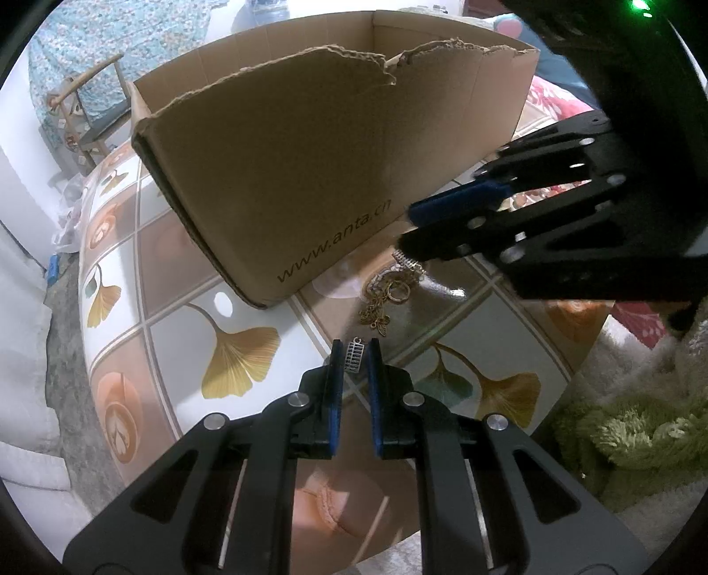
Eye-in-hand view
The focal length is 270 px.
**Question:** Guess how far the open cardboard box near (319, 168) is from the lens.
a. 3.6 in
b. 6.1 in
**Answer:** a

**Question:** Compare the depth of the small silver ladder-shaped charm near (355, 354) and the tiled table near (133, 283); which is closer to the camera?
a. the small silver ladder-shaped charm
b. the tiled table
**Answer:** a

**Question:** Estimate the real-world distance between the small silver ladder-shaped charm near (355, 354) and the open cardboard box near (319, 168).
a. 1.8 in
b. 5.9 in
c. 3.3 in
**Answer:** c

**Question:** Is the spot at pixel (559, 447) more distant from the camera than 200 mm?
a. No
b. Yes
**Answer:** a

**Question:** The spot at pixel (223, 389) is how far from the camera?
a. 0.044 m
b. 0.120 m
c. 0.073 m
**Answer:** b

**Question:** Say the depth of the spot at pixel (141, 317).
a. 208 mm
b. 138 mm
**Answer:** b

